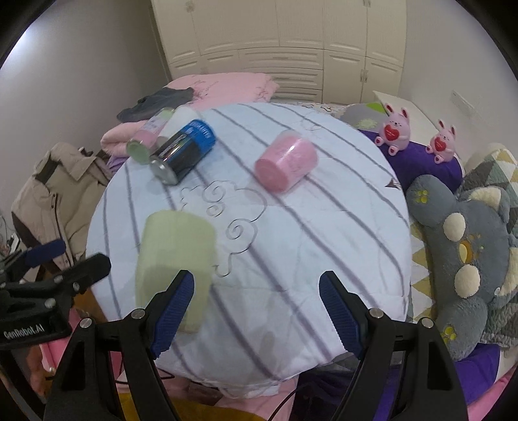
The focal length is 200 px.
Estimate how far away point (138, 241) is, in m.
0.243
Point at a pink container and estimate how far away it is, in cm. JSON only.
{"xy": [290, 157], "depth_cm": 23.3}
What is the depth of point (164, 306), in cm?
7.8
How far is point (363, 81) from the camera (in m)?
1.323
